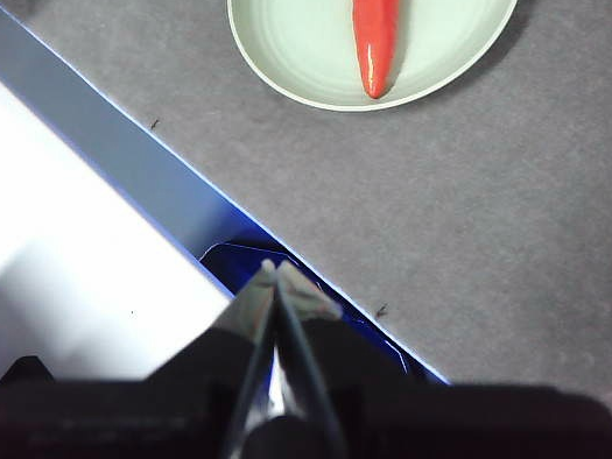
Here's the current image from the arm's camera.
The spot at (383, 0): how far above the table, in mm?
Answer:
Its height is 25 mm.
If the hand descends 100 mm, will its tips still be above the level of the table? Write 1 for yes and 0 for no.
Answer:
1
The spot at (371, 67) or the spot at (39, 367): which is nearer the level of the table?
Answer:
The spot at (39, 367) is lower.
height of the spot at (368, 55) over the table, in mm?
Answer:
Its height is 23 mm.
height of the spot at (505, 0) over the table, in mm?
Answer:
It's 19 mm up.
